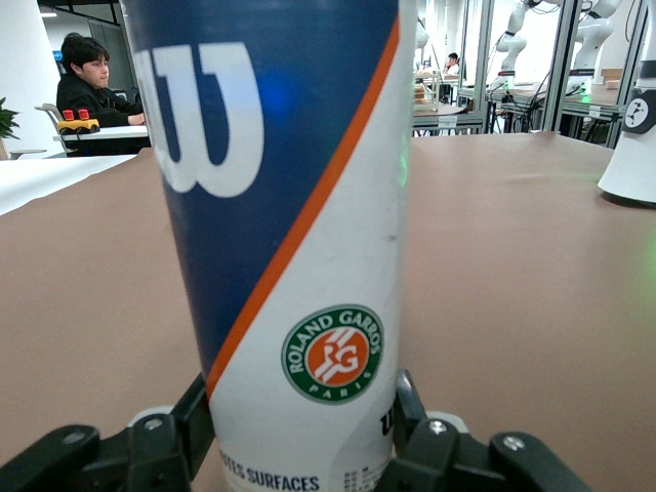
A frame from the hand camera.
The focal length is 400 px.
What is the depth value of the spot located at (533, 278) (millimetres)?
Roughly 372 millimetres

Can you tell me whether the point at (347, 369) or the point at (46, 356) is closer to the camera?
The point at (347, 369)

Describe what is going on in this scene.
A blue and white can with an orange stripe stands between two black gripper fingers over a brown surface. Behind it, a person in dark clothes sits at a white table on the left, and white robot arms stand on workbenches on the right.

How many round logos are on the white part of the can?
There is one round logo on the white part of the can.

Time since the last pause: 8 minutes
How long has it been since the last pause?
It has been 8 minutes since the last pause.

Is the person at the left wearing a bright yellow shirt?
No, their top is black.

